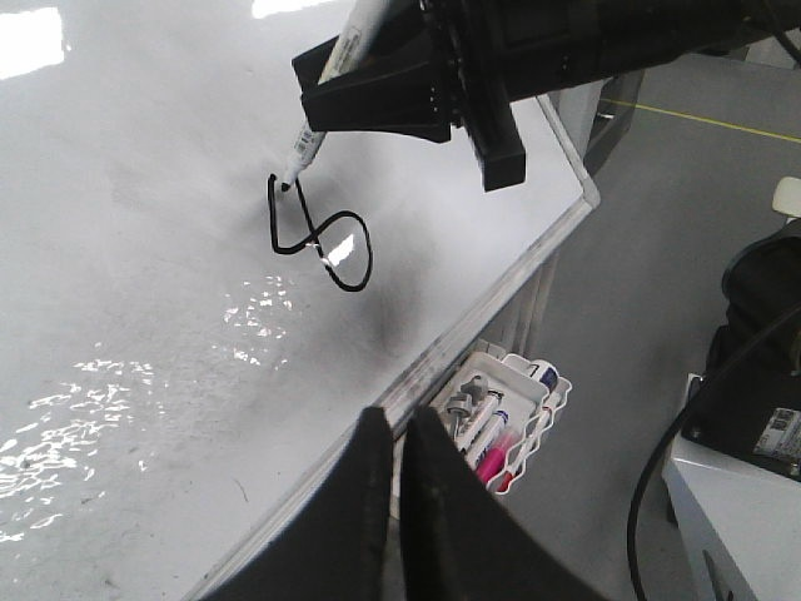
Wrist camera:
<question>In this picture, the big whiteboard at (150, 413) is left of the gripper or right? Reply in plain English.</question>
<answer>Left, judging by the image.</answer>
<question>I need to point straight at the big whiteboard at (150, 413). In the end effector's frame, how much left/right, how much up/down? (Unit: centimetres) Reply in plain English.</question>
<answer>Move 10.7 centimetres left and 7.9 centimetres down.</answer>
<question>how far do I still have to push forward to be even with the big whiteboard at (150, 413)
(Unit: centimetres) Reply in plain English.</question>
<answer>Estimated 13.6 centimetres.</answer>
